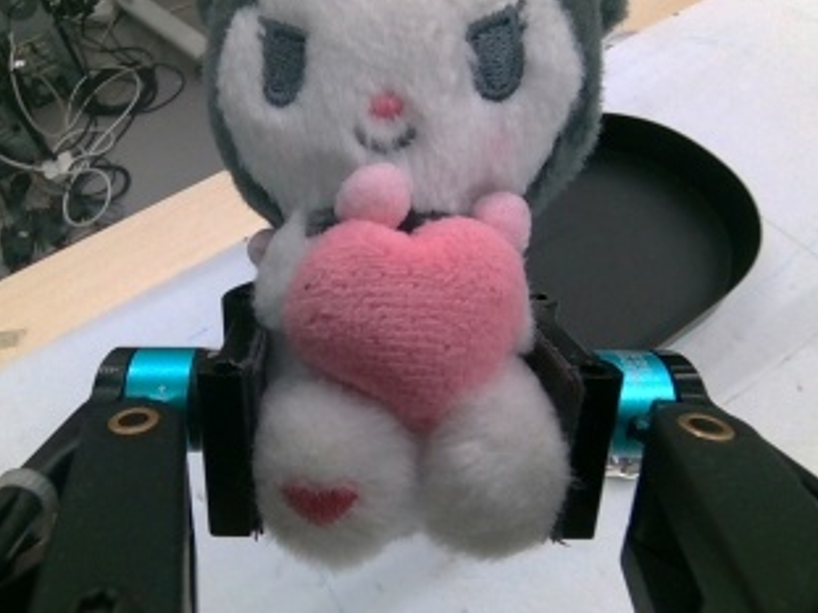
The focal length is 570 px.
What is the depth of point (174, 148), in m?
1.381
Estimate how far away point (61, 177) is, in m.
1.316
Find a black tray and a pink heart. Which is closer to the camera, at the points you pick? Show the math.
Black tray: at (648, 235), depth ≈ 34.7 cm
Pink heart: at (409, 306), depth ≈ 5.4 cm
Depths: 5.4 < 34.7
Closer: pink heart
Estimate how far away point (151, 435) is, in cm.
6.8
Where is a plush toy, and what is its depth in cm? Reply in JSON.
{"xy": [403, 93], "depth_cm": 6.1}
